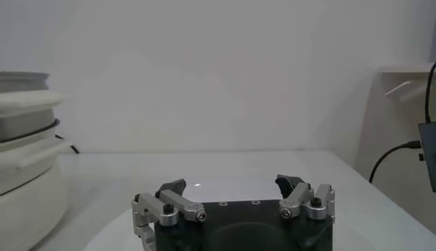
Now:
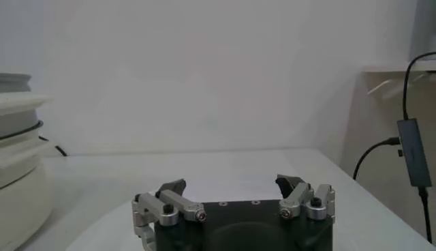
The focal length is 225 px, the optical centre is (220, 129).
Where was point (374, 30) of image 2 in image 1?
[393, 29]
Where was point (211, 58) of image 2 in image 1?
[223, 58]
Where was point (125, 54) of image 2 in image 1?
[138, 53]
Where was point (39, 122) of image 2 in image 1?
[56, 121]
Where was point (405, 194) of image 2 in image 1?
[424, 200]
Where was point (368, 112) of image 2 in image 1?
[385, 113]
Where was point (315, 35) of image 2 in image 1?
[331, 34]
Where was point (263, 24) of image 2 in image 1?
[277, 23]
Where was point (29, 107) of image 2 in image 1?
[46, 106]
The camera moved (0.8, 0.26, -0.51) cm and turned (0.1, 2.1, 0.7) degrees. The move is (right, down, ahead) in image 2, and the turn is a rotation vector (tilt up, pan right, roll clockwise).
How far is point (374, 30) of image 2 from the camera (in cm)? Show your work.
In image 1: (393, 29)
Lens distortion: small
With the camera's turn undone = (393, 29) rotated by (-0.1, -2.1, -0.7) degrees = (379, 30)
Shift in x = 379 - 374 = 5 px, too small to triangulate
Estimated depth ≈ 54.3 cm
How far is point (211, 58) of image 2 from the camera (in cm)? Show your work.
In image 1: (223, 58)
Lens distortion: small
With the camera's turn undone = (223, 58) rotated by (-0.1, -2.1, -0.7) degrees = (214, 58)
Shift in x = 214 - 211 = 3 px, too small to triangulate
Estimated depth ≈ 57.3 cm
